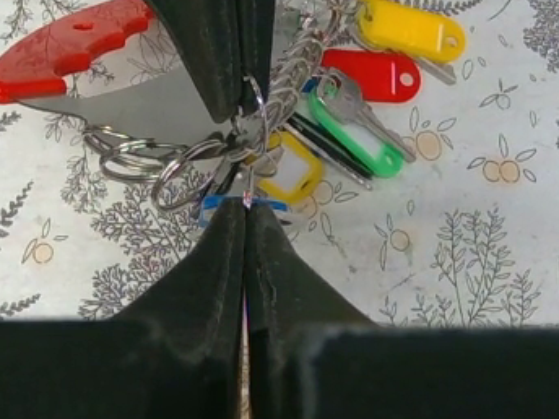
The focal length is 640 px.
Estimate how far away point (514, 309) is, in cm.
25.3
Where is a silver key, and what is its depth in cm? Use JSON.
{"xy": [338, 91], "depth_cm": 26.2}
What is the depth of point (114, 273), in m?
0.239
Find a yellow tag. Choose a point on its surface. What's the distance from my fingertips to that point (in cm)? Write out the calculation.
Where the fingertips would meet: pixel (246, 218), depth ≈ 14.9 cm
Yellow tag: pixel (390, 26), depth ≈ 27.6 cm
Forward = object depth - fingertip depth = 27.6 - 14.9 = 12.7 cm
Right of the fingertips ≈ 6.2 cm
Down from the fingertips ≈ -6.7 cm
Distance = √(forward² + right² + down²) = √(12.7² + 6.2² + (-6.7)²) = 15.6 cm
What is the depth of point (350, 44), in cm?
27.6
